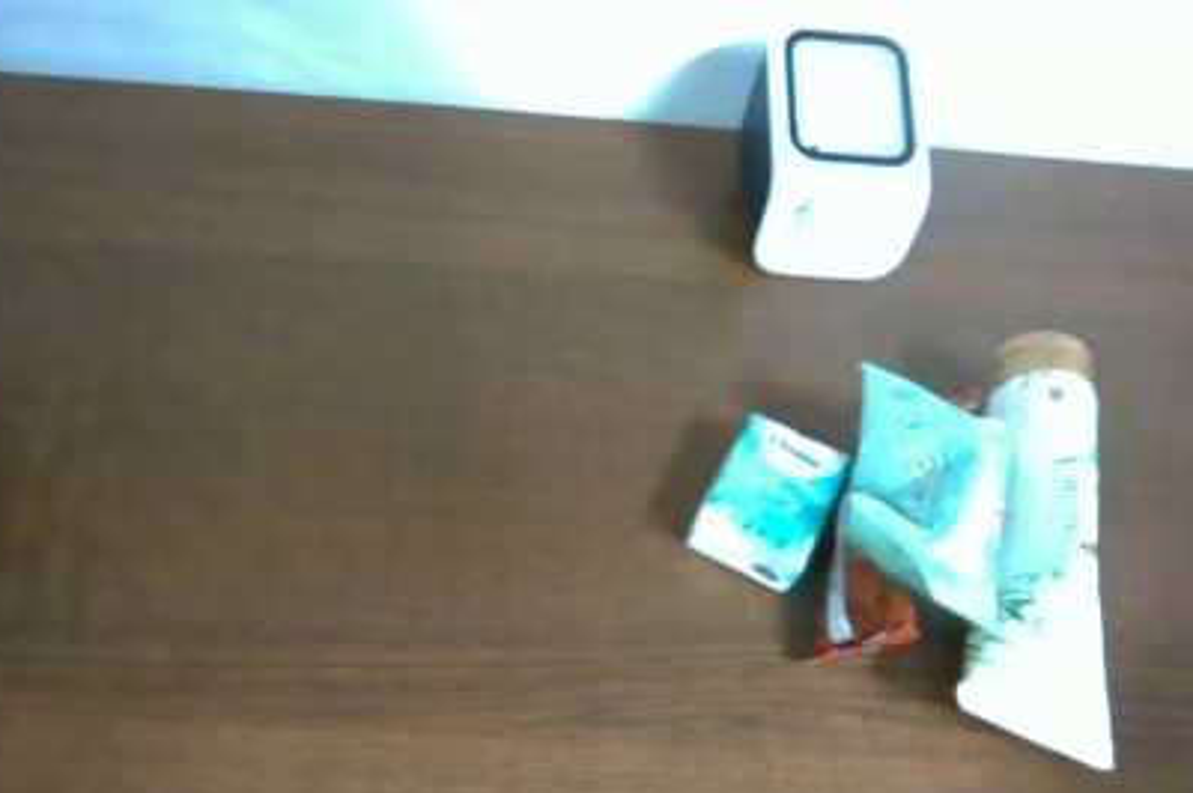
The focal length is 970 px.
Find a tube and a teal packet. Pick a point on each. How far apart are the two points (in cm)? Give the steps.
Tube: at (1033, 687), depth ≈ 40.3 cm
Teal packet: at (762, 517), depth ≈ 43.9 cm
Difference across the image ≈ 12.6 cm
Depth difference = 43.9 - 40.3 = 3.6 cm
Distance = sqrt(difference across the image^2 + depth difference^2) = sqrt(12.6^2 + 3.6^2) = 13.1 cm
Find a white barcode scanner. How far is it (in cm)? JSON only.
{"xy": [833, 162], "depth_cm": 52.8}
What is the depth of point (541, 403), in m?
0.50
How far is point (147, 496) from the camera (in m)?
0.45
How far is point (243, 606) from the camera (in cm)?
42.6
